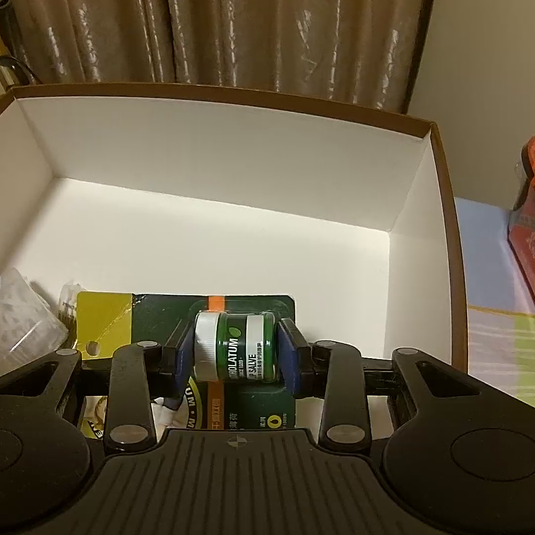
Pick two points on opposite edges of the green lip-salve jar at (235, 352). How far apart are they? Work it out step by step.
True span ~ 2.6 cm
Edges: (235, 313), (235, 381)
Span in pixels = 381 - 313 = 68 px
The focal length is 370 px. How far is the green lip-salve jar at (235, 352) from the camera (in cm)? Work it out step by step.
Distance from the camera = focal length * true span / span in pixels = 370 * 2.6 / 68 = 14.1 cm
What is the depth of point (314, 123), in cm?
22.8
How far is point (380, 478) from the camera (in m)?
0.047
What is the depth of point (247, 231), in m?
0.302
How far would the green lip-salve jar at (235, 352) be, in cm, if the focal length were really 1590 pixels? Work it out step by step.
Distance from the camera = focal length * true span / span in pixels = 1590 * 2.6 / 68 = 60.8 cm
